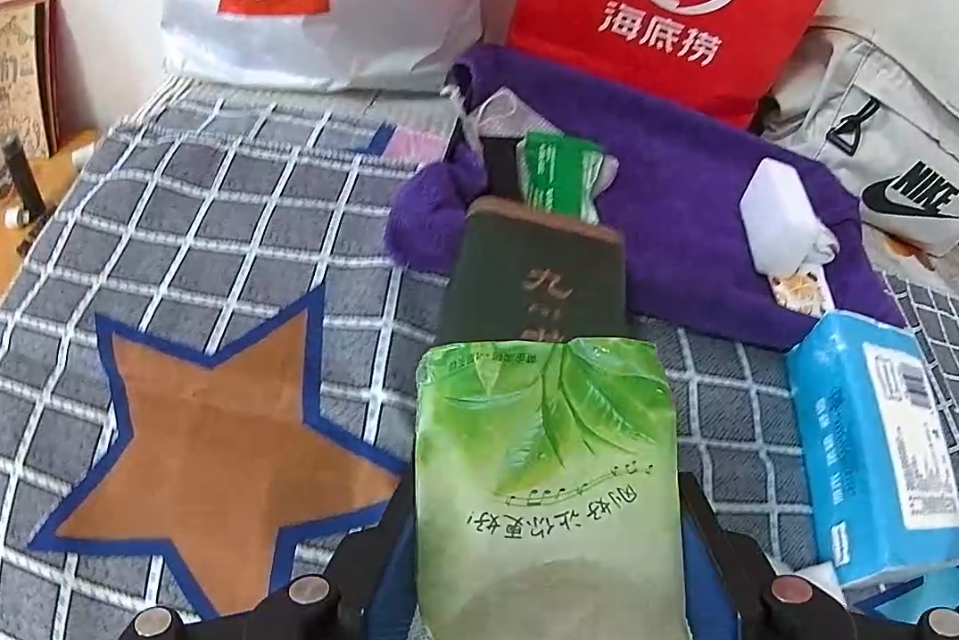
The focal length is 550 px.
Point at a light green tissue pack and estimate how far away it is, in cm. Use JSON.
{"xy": [545, 452], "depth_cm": 10.5}
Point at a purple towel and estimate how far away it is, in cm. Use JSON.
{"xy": [673, 202], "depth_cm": 39.3}
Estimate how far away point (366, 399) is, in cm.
24.4
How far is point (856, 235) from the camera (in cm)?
40.7
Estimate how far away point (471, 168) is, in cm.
30.4
